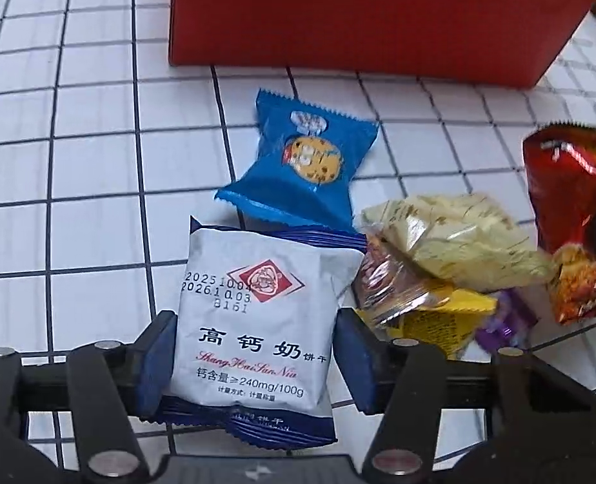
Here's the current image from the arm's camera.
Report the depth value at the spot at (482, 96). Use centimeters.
Approximately 32.7 cm.

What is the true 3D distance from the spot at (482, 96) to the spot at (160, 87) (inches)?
Somewhere around 8.9 in.

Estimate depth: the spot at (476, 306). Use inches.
It's about 7.7 in away.

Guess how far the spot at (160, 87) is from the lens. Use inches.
It's about 10.3 in away.

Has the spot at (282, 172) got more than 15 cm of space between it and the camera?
yes

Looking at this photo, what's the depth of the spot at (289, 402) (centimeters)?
I'd say 13.9 cm.

